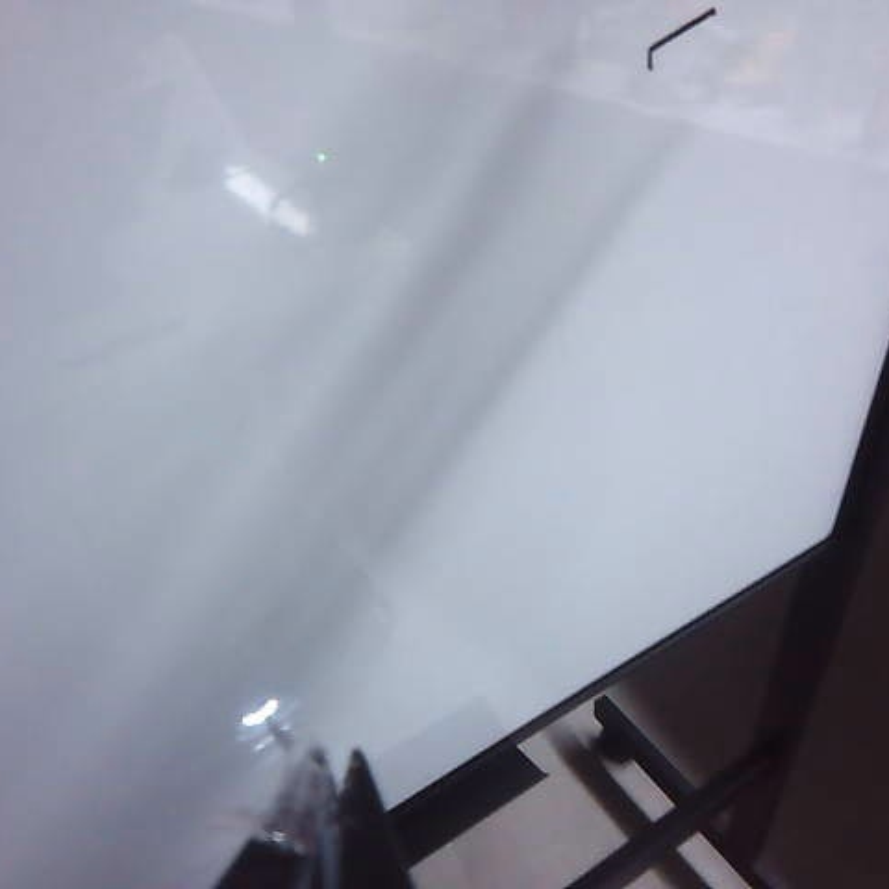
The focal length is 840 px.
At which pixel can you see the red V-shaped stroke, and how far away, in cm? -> This image doesn't seem to have a red V-shaped stroke in it.
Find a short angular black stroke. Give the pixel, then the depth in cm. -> [680, 30], 34cm
